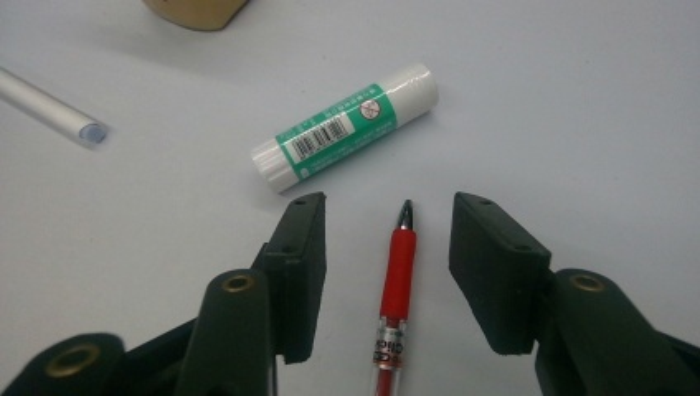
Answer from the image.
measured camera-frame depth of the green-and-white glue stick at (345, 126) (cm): 17
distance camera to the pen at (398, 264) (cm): 15
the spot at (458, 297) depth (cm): 15
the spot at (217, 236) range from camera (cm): 18
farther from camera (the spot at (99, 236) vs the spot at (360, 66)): spot at (360, 66)
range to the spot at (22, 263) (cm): 18
